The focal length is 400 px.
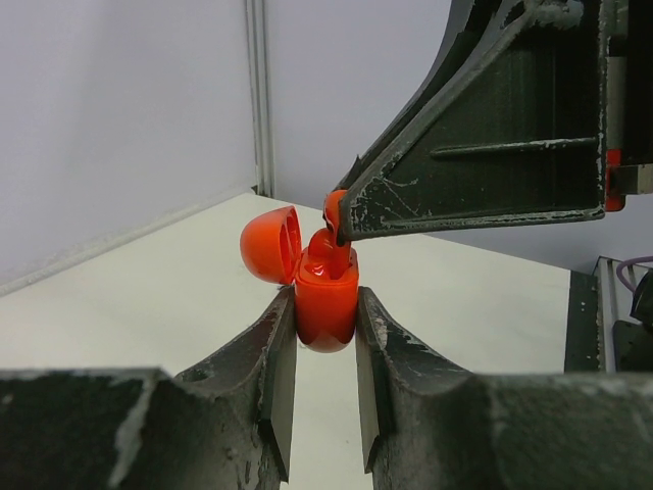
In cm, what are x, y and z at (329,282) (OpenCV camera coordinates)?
(-0.1, 1.1, 11.8)

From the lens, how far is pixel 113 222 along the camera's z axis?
686mm

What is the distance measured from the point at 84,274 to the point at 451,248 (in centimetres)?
61.2

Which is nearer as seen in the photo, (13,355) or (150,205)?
(13,355)

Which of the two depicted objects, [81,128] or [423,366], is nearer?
[423,366]

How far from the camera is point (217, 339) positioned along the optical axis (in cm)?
48.8

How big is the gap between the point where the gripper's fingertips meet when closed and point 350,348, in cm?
34.8

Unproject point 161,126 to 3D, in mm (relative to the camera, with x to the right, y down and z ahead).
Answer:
(-311, -215, 720)

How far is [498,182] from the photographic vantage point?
125 millimetres

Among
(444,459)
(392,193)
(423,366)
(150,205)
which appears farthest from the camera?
(150,205)

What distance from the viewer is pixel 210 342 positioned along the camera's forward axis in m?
0.484

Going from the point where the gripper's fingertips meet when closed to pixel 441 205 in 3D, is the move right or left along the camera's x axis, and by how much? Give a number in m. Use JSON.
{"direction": "right", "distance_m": 0.036}

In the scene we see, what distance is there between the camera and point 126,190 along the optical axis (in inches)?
27.17

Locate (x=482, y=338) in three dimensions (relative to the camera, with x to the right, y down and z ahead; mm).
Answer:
(189, 119, 502)

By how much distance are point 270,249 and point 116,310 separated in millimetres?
504

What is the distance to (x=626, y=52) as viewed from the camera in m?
0.119

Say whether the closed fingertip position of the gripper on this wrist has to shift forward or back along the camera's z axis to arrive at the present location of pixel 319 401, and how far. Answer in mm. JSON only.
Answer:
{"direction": "forward", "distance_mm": 257}

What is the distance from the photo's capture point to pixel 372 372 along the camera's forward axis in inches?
3.50

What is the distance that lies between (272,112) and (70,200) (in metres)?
0.473

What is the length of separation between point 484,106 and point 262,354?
9.6 cm

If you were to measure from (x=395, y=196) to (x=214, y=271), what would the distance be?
0.552 m

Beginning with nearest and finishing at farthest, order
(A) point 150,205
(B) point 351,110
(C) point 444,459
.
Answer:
(C) point 444,459 → (A) point 150,205 → (B) point 351,110

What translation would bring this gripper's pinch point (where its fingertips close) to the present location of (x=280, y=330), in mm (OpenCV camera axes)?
(-11, 3, -46)

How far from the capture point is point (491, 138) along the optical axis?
0.401ft

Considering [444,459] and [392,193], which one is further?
[392,193]

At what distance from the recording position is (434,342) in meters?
0.493

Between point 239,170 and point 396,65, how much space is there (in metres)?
0.422
